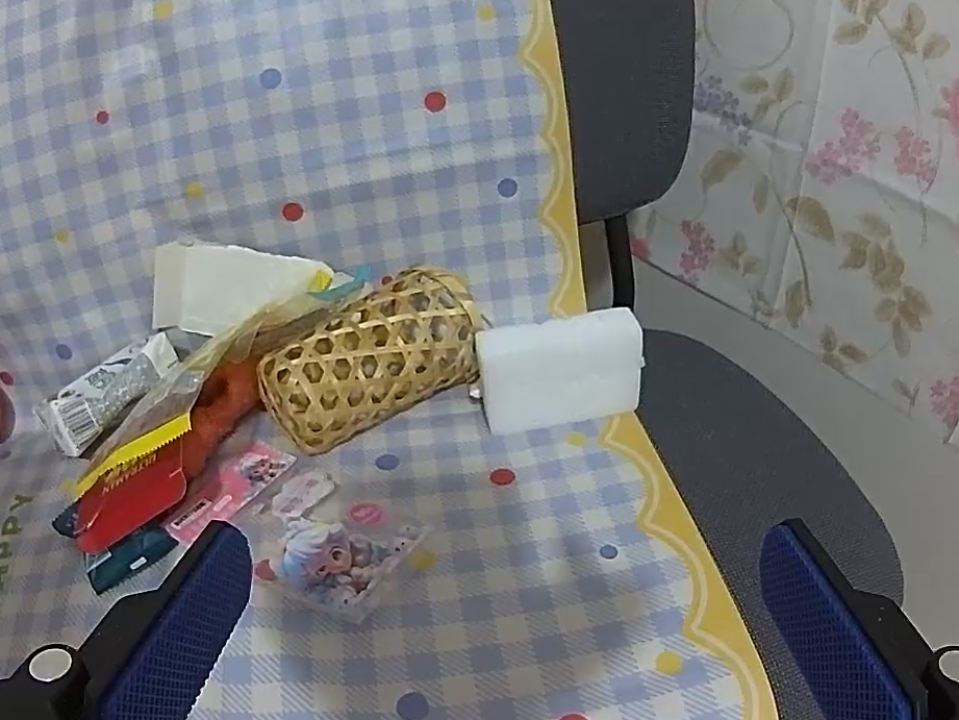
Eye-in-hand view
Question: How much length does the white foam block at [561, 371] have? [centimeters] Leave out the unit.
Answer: 10.4

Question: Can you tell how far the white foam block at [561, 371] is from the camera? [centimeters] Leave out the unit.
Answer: 39.9

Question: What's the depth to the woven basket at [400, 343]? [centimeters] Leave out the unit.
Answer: 39.4

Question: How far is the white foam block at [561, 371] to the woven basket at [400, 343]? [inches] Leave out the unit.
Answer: 4.0

